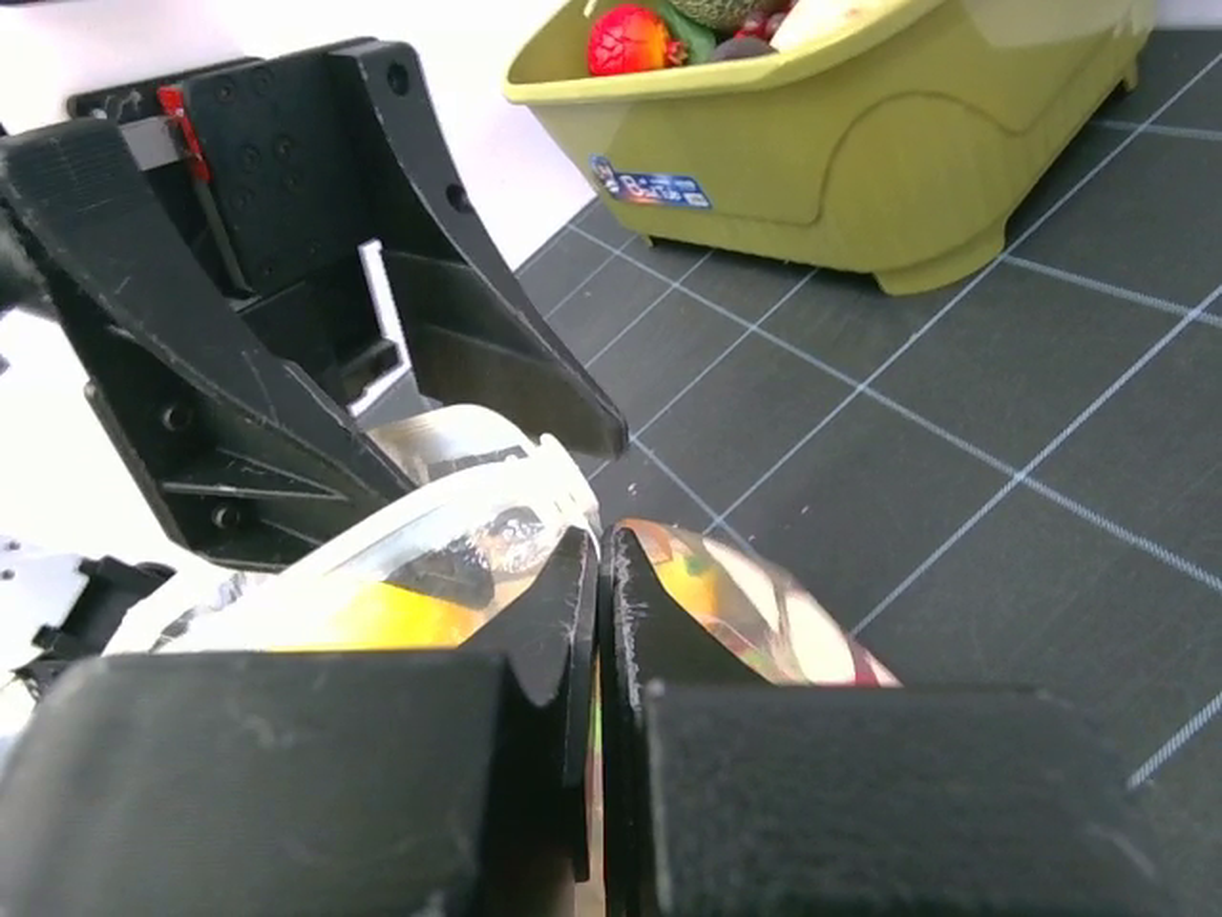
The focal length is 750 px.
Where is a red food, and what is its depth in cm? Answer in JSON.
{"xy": [631, 39], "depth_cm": 56.1}
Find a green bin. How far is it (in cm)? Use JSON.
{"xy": [881, 148], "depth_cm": 35.3}
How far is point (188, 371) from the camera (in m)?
0.145
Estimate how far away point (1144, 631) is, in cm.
27.0
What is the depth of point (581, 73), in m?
0.596
